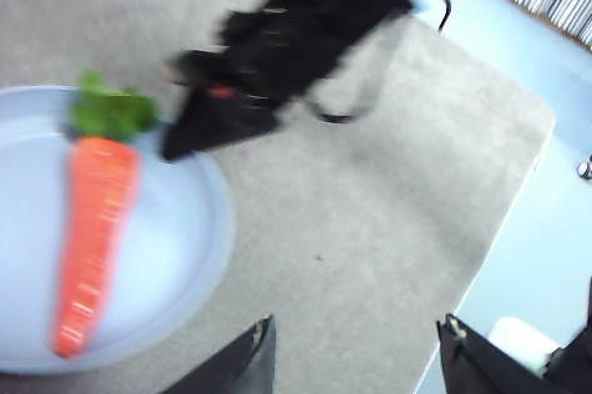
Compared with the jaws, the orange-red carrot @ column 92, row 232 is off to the left.
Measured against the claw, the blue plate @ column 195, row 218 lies left.
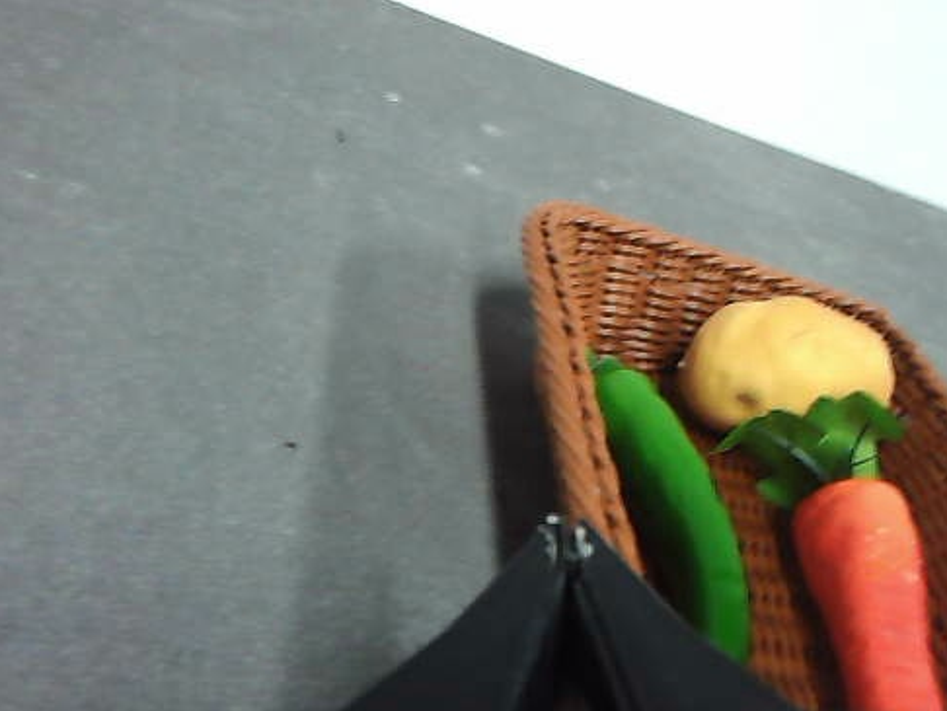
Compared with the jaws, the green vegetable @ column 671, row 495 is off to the right.
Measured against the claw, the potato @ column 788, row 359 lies right.
